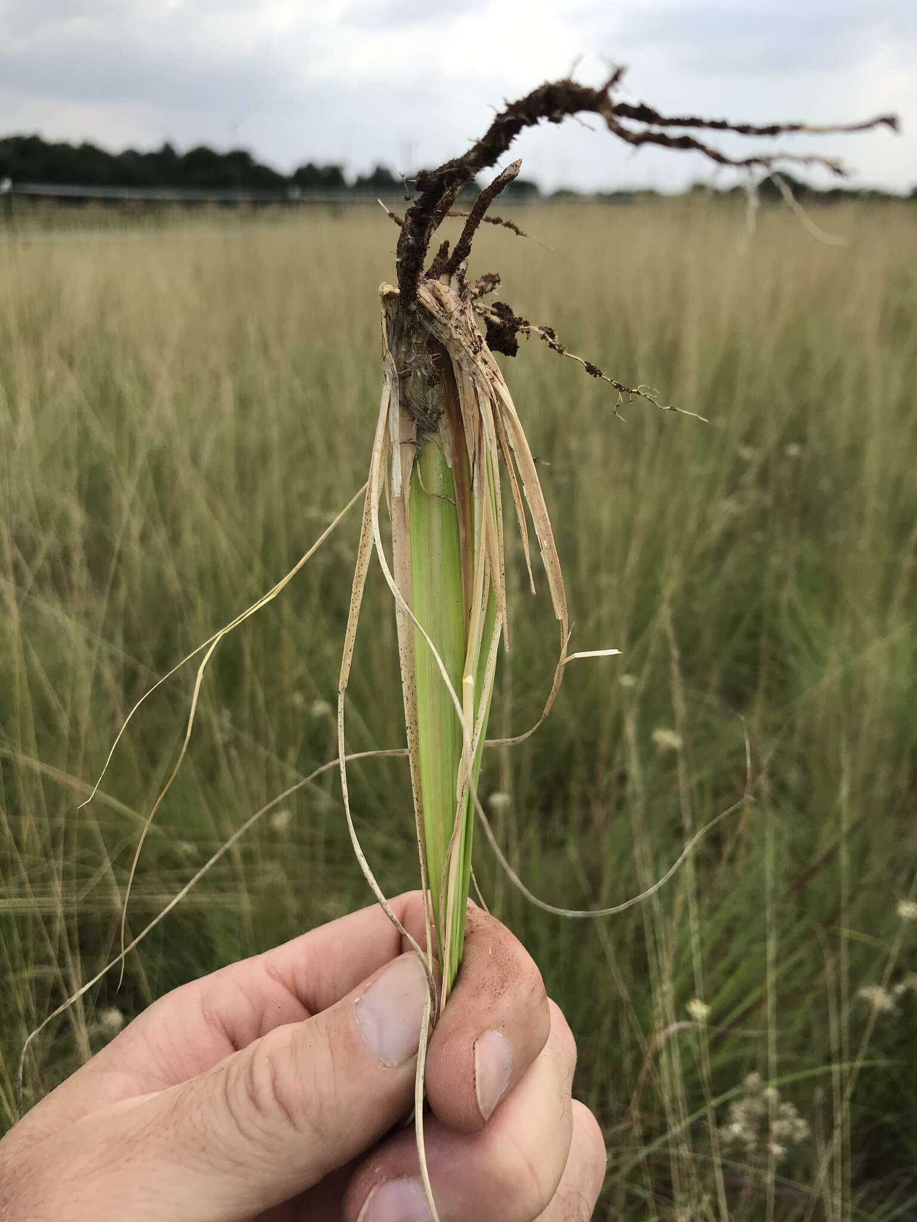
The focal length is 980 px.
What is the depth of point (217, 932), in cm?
55.3
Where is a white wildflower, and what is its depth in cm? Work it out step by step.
Position in the image: (762, 1123)
Endpoints: (737, 1099), (788, 1150)
Span in the image = sqrt((788 - 737)^2 + (1150 - 1099)^2) = 72 px
Real span: about 3.5 cm
Distance = focal length * real span / span in the image = 980 * 3.5 / 72 = 47.6 cm
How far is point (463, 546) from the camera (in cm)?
30.7
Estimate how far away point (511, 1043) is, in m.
0.334
